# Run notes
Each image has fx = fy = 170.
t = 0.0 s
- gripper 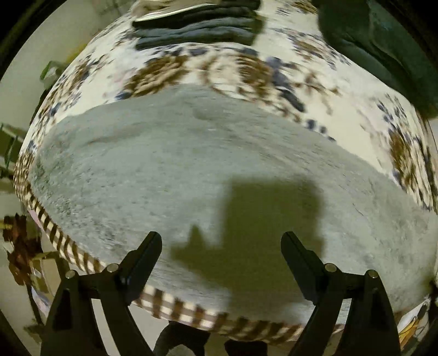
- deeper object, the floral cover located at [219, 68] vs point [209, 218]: The floral cover located at [219, 68]
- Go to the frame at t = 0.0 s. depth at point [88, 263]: 0.187 m
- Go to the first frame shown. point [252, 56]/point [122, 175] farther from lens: Point [252, 56]
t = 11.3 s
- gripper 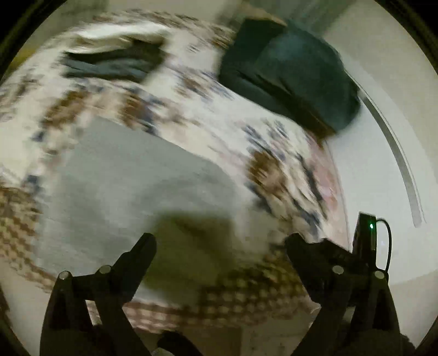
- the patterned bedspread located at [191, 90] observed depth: 0.474 m
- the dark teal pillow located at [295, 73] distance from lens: 0.444 m
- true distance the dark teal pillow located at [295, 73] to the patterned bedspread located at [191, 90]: 0.364 m
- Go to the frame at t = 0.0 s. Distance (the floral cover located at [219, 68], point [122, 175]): 0.267 m
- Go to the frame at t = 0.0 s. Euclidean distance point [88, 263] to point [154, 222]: 0.155 m
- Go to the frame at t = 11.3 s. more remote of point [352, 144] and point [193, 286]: Point [352, 144]
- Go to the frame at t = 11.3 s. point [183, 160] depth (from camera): 0.353 m
